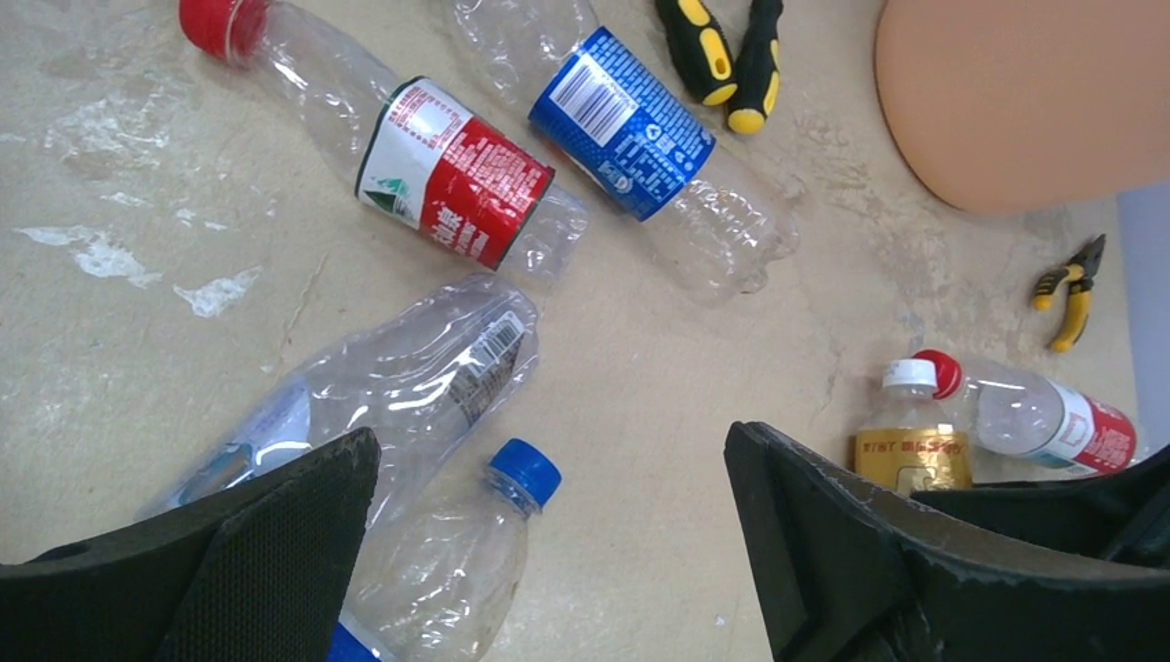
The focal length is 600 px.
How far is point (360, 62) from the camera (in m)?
0.22
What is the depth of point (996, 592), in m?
0.06
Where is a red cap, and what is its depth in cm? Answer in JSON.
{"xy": [948, 368], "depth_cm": 38.8}
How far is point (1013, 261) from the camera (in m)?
0.51
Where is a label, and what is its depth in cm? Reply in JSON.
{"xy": [607, 111], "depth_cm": 26.7}
